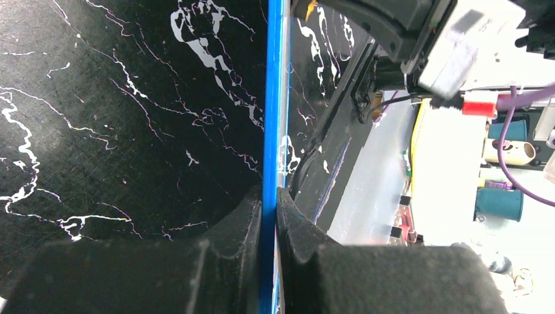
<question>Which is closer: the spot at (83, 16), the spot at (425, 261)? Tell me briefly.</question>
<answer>Going with the spot at (425, 261).</answer>
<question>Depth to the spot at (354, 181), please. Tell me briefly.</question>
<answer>Maybe 0.520 m.</answer>
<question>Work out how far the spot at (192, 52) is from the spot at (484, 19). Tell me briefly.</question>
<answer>About 0.196 m, straight-line.</answer>
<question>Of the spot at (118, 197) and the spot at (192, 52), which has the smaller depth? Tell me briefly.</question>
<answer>The spot at (118, 197), by the look of it.</answer>
